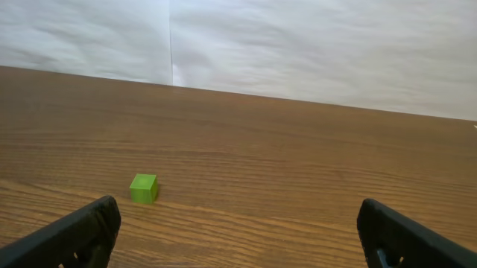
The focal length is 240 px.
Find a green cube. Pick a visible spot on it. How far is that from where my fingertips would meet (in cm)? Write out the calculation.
Where the fingertips would meet: at (238, 211), depth ≈ 9.9 cm
Green cube: at (144, 187), depth ≈ 30.7 cm
Ahead = object depth - fingertip depth = 30.7 - 9.9 = 20.8 cm
Right of the fingertips ≈ -11.8 cm
Down from the fingertips ≈ 3.4 cm
Total distance = sqrt(ahead^2 + right^2 + down^2) = sqrt(20.8^2 + (-11.8)^2 + 3.4^2) = 24.2 cm
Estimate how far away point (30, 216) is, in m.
0.285
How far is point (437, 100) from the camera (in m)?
0.586
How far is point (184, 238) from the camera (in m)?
0.277
